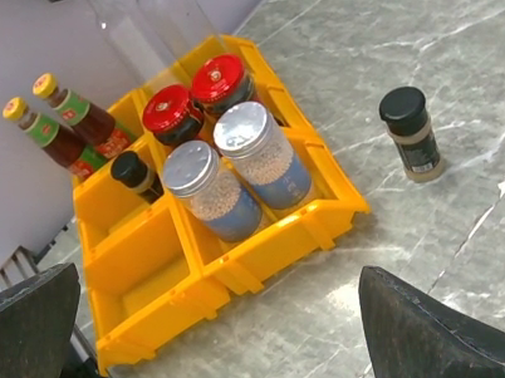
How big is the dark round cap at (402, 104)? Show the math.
Actual size ≈ 4.4 cm
Opposite edges: (400, 88), (406, 136)
Size in pixels = √((406 − 400)² + (136 − 88)²) = 48 px
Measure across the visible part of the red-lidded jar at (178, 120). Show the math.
Actual size ≈ 5.6 cm
Opposite edges: (155, 135), (198, 109)
Size in pixels = √((198 − 155)² + (135 − 109)²) = 50 px
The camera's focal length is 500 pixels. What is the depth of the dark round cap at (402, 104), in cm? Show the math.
Depth = focal length × actual size / size in pixels = 500 × 4.4 / 48 = 45.8 cm
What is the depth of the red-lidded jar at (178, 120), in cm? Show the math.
Depth = focal length × actual size / size in pixels = 500 × 5.6 / 50 = 56.0 cm
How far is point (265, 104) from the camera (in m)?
0.642
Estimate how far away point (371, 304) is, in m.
0.135
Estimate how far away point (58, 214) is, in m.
0.821
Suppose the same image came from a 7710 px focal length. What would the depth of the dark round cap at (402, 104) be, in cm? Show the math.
Depth = focal length × actual size / size in pixels = 7710 × 4.4 / 48 = 706.8 cm
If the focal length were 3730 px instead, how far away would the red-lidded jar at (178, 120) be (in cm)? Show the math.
Depth = focal length × actual size / size in pixels = 3730 × 5.6 / 50 = 417.8 cm
